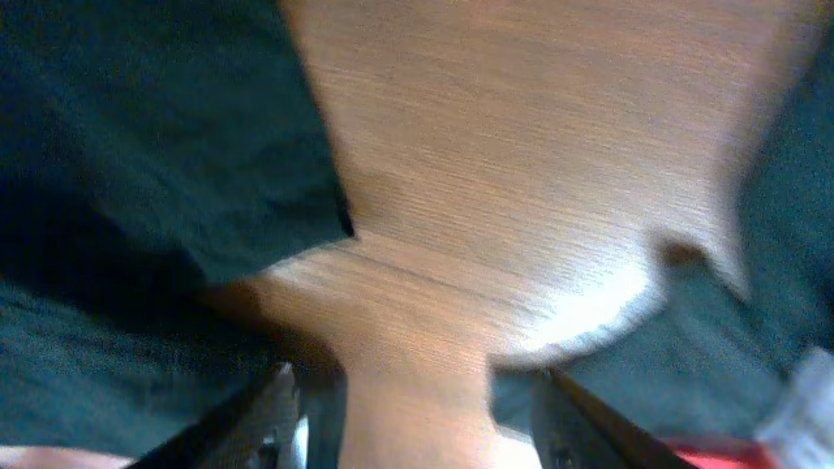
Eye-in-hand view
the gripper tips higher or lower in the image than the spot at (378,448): higher
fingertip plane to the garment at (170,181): 15.8 cm
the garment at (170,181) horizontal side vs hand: left
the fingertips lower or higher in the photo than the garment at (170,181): lower
